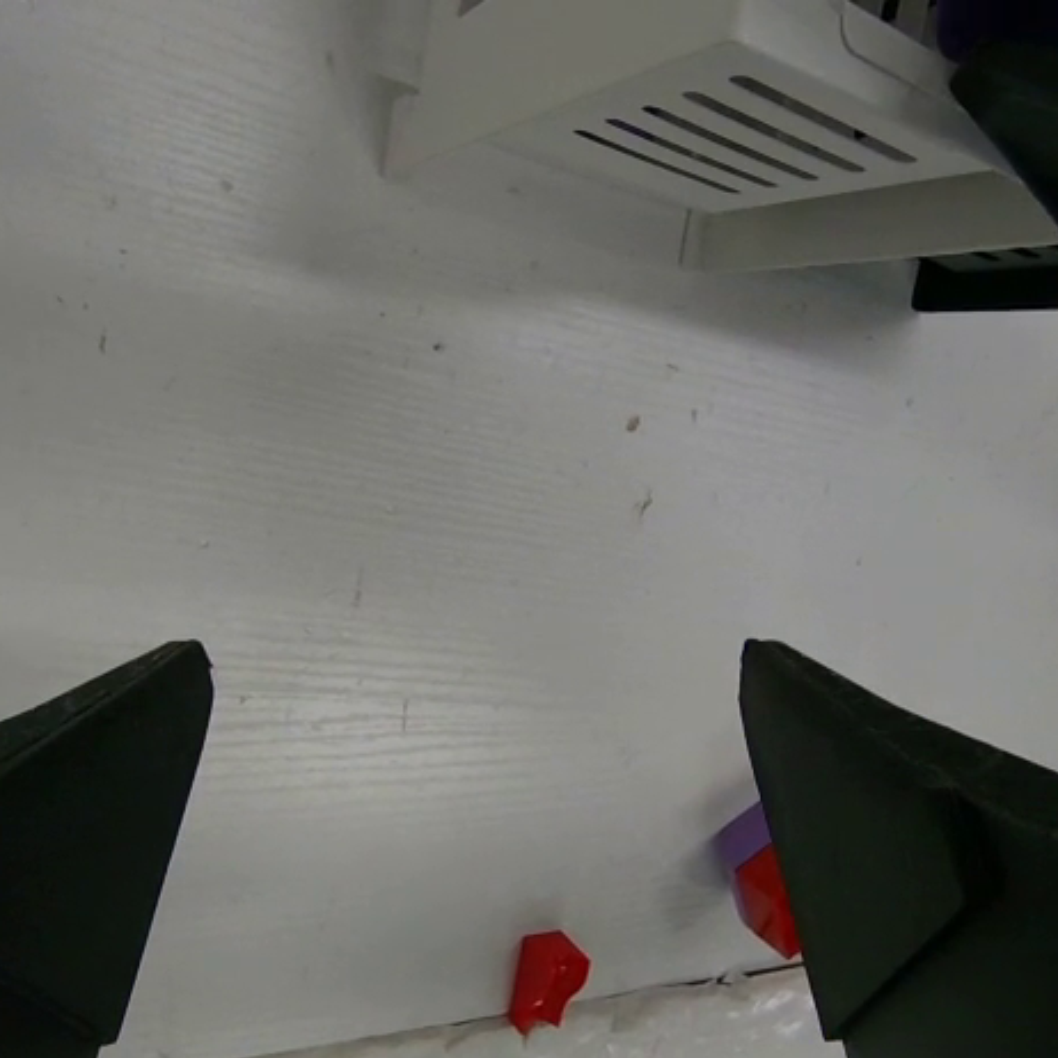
object width the small red lego at (x=550, y=960) (cm): 2.2
